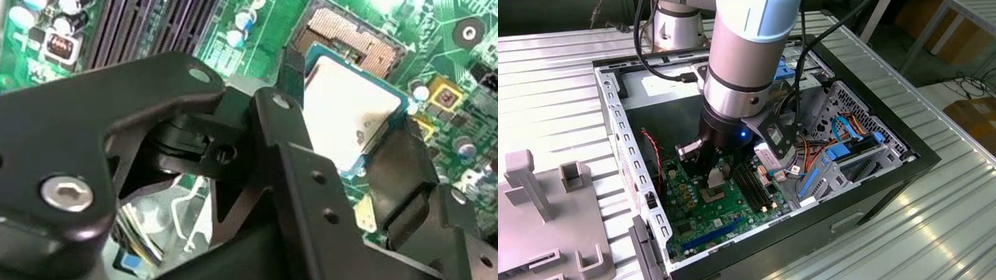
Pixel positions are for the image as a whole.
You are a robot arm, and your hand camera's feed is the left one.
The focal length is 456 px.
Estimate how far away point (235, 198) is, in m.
0.11
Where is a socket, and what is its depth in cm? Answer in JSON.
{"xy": [349, 32], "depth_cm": 17.0}
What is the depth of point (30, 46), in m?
0.17
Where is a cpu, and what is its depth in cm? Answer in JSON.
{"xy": [345, 108], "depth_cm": 15.3}
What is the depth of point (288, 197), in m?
0.09
